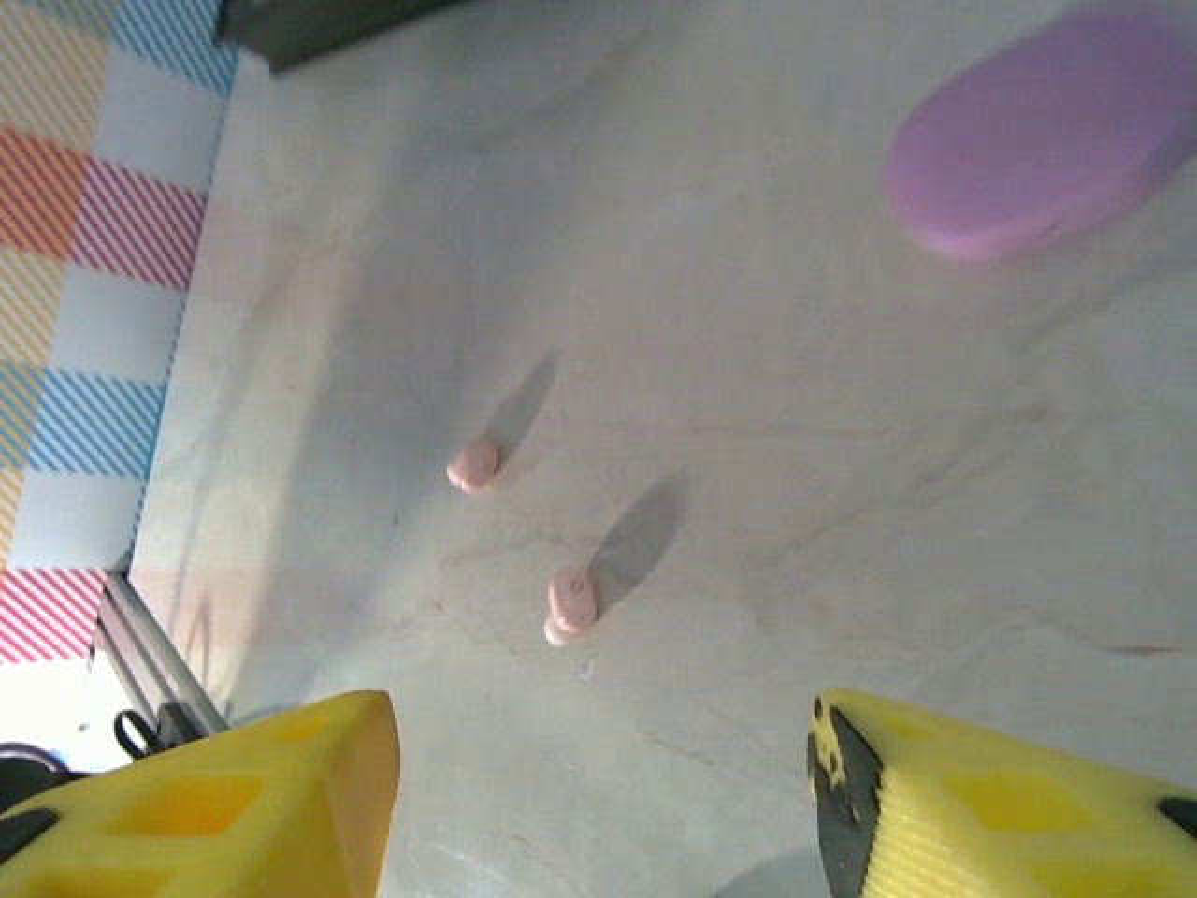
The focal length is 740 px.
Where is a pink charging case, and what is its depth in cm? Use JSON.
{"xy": [1061, 130], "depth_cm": 15.0}
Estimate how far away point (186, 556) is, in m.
0.532
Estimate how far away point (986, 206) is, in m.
0.160
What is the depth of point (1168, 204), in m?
0.156
